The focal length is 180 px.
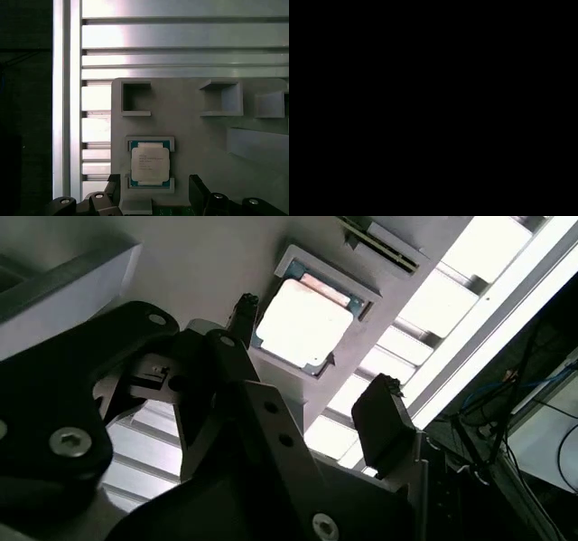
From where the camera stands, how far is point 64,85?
228 mm

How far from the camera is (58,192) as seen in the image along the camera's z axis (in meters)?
0.223

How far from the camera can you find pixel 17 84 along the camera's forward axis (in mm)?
1078

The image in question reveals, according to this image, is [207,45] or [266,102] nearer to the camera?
[266,102]

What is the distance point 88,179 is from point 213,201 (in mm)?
168

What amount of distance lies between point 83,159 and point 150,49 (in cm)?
16.4

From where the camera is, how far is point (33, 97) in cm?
107.4

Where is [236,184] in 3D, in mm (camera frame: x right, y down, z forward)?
(114, 91, 217)

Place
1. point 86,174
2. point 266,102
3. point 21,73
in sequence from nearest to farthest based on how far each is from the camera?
1. point 266,102
2. point 86,174
3. point 21,73

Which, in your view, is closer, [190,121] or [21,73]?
[190,121]

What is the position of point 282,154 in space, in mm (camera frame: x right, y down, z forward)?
(103, 33, 132)

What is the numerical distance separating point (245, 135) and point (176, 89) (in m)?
0.092

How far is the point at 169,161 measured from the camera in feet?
0.714

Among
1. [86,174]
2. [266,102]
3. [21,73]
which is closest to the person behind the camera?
[266,102]

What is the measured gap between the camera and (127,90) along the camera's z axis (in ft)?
0.691

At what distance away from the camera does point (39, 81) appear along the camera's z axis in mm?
1079

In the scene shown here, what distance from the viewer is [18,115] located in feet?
3.505

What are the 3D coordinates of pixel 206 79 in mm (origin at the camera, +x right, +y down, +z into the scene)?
(79, -38, 223)

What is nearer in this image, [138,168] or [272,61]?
[138,168]

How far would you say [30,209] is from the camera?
104.9cm

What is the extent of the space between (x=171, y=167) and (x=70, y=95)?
0.508ft

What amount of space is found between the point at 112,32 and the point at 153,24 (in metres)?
0.053

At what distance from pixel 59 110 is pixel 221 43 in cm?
22.5
